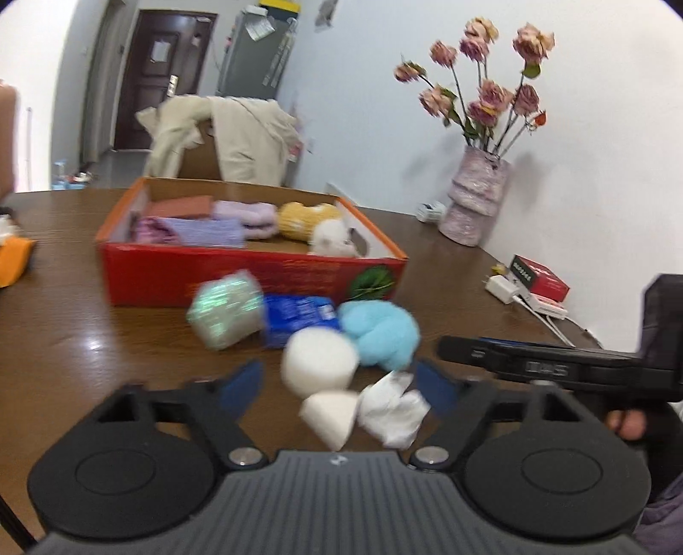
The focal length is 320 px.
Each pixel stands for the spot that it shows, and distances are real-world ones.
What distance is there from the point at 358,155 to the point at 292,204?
0.998 meters

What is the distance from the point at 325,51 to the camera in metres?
1.668

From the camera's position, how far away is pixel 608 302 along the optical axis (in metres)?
0.490

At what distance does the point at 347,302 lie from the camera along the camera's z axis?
331 mm

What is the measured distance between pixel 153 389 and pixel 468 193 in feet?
2.375

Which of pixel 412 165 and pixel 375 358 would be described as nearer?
pixel 375 358

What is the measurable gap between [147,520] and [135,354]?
0.776ft

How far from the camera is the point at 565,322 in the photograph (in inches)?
21.18

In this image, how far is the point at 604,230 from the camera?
1.620ft

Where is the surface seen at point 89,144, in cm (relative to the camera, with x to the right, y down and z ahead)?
(-297.6, -166.1, 259.5)

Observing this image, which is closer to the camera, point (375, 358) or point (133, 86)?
point (375, 358)

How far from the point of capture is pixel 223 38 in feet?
10.238

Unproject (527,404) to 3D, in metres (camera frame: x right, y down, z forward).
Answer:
(0.055, 0.035, 0.077)

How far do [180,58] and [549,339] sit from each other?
15.775 feet

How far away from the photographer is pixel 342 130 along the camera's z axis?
147.8 cm

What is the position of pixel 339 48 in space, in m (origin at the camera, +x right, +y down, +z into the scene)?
(-0.012, -1.389, 1.503)

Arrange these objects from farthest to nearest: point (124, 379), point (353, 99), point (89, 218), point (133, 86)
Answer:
point (133, 86) > point (353, 99) > point (89, 218) > point (124, 379)

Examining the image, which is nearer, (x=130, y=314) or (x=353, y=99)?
(x=130, y=314)

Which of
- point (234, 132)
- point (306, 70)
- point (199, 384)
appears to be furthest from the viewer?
point (306, 70)

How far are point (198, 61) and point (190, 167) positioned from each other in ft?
12.248

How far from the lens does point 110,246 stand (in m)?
0.223

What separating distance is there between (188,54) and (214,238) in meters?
4.518

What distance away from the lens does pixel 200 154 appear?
38.12 inches
